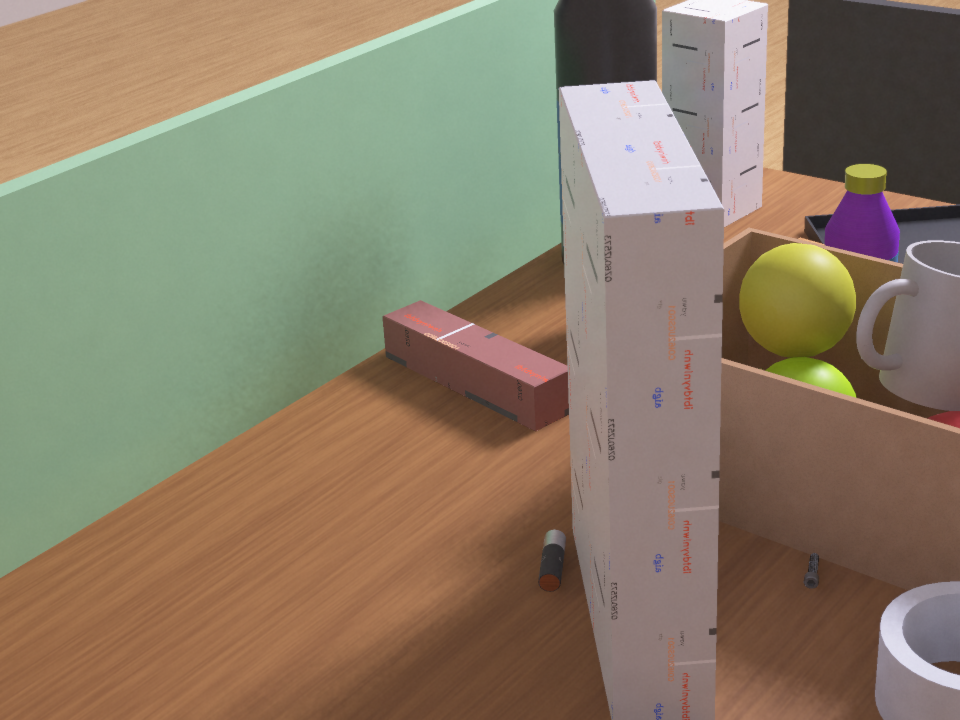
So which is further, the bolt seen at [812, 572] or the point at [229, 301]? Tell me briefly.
The point at [229, 301] is further.
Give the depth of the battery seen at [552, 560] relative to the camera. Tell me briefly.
1.01 m, roughly.
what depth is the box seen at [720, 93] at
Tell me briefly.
Somewhere near 1.45 m.
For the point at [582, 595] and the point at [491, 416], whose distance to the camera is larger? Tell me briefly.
The point at [491, 416] lies farther out.
